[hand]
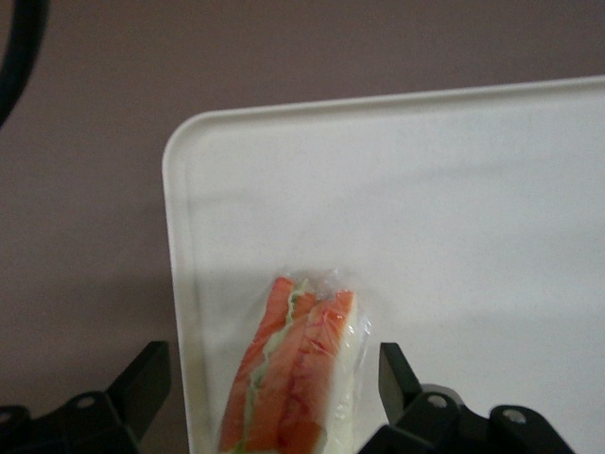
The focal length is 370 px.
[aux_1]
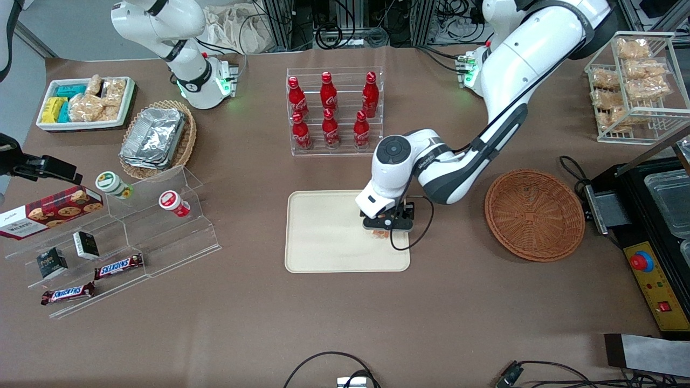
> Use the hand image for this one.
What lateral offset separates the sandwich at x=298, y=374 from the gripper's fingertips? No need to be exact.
1 cm right
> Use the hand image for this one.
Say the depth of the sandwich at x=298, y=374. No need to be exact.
17 cm
